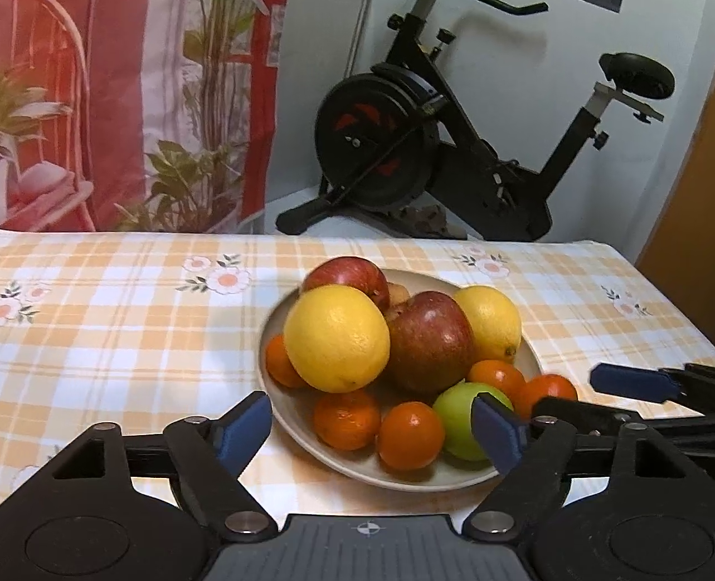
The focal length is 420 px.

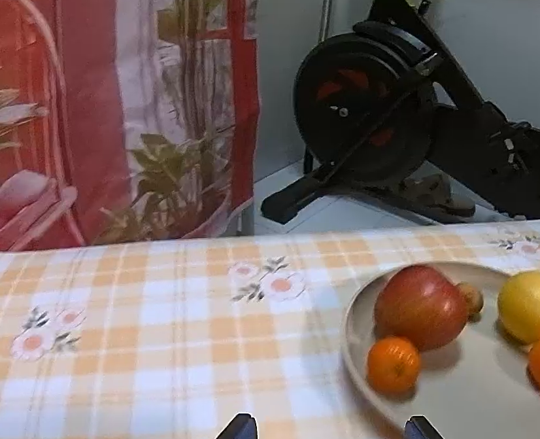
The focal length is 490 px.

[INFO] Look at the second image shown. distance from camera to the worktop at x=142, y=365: 336 millimetres
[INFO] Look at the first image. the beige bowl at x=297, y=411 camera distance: 236 millimetres
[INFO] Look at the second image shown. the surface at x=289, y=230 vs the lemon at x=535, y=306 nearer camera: the lemon at x=535, y=306
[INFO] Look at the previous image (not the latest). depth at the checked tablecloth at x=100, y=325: 278 millimetres
